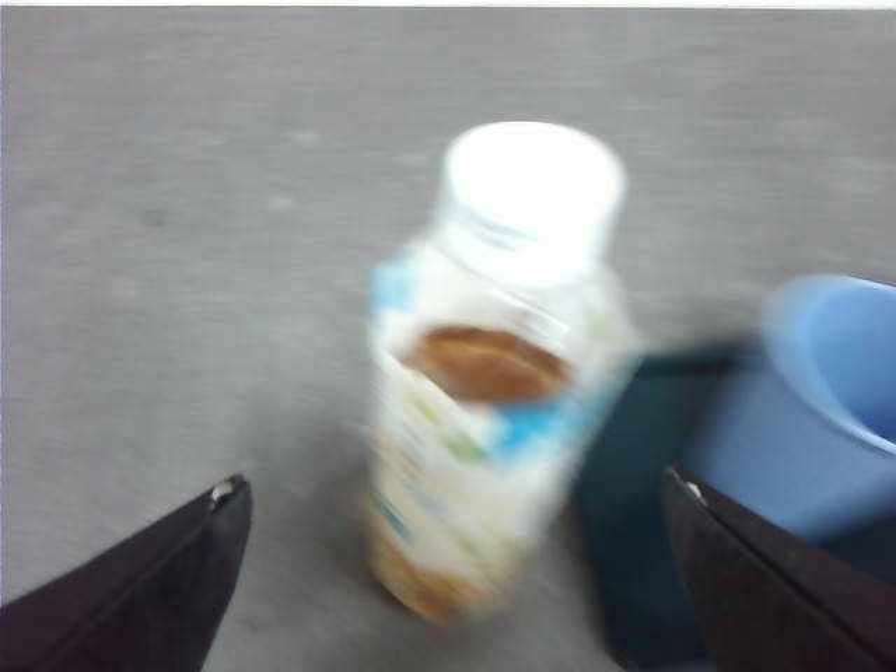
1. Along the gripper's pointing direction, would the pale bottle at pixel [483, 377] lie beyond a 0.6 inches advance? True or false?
true
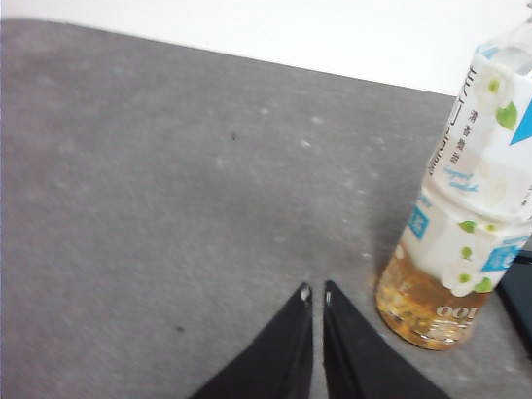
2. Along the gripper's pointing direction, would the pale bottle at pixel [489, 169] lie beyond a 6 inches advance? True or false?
false
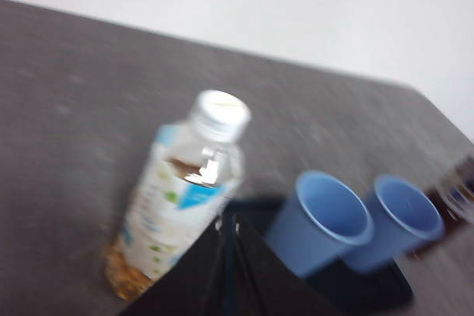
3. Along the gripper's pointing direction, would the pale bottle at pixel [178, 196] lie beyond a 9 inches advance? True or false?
false
